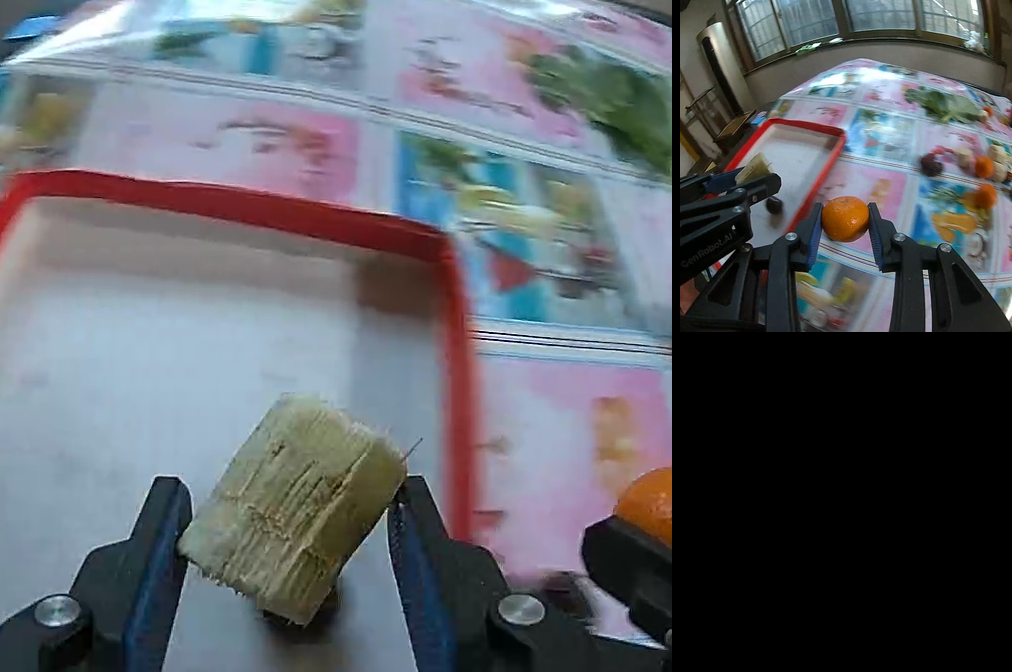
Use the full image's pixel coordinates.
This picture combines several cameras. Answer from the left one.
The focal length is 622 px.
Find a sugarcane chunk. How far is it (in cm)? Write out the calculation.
Pixel: (297, 519)
Endpoints: (237, 592), (350, 416)
Size in pixels = sqrt((350 - 237)**2 + (592 - 416)**2) = 209 px
True size ~ 4.0 cm
Depth = focal length * true size / size in pixels = 622 * 4.0 / 209 = 11.9 cm
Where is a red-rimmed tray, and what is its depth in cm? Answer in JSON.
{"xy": [231, 212], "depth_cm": 26.0}
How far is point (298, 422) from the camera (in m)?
0.121
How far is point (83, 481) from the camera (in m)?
0.203
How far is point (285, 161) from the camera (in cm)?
30.5
